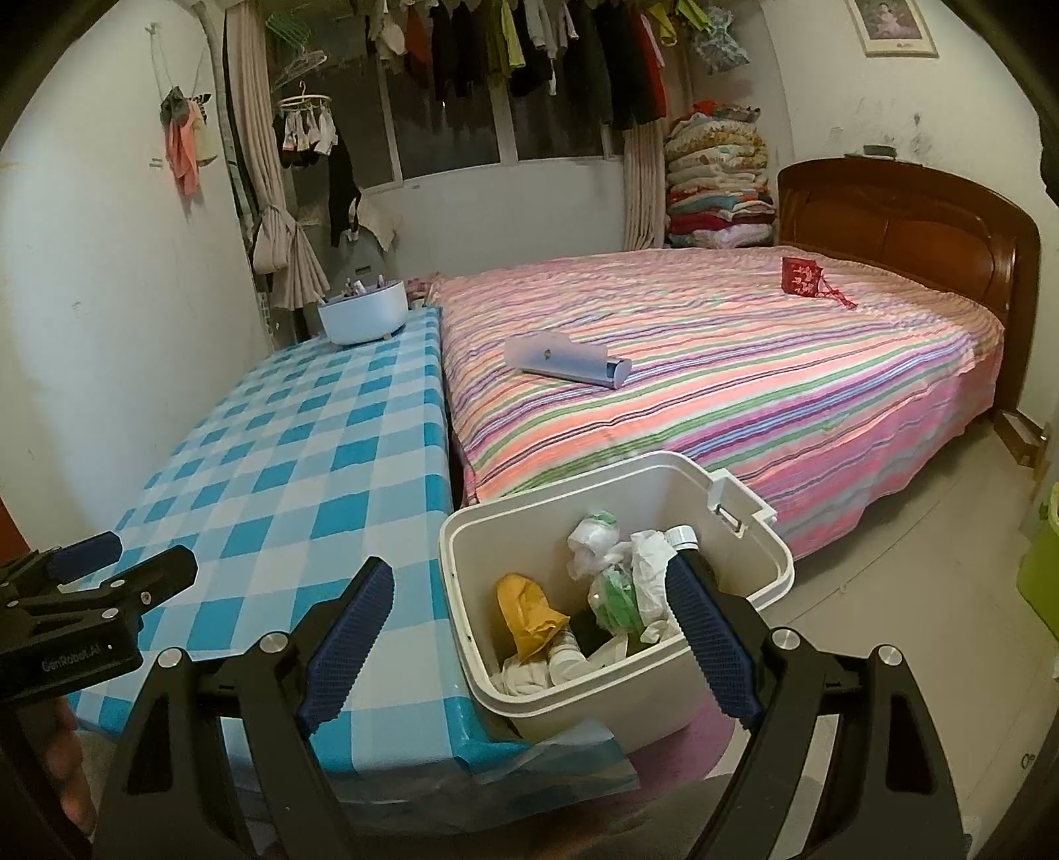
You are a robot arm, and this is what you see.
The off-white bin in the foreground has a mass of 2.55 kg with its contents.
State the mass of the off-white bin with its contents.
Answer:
The bin and its contents have a mass of 2.55 kg.
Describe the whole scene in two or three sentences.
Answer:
A bedroom has a large bed with a wooden headboard and colourful striped bedding, next to a long surface covered in a blue and white checked cloth. Clothes hang in front of a dark window at the back, and folded bedding is piled in the corner. In the foreground, black gripper jaws frame an open off-white bin holding crumpled bags and other rubbish.
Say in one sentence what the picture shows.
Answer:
A gripper is held over an open bin of rubbish in a bedroom, beside a checked tablecloth and a bed with striped bedding.
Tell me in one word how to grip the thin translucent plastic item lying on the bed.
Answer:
Gently
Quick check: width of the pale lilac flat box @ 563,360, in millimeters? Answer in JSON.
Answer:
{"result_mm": 48}
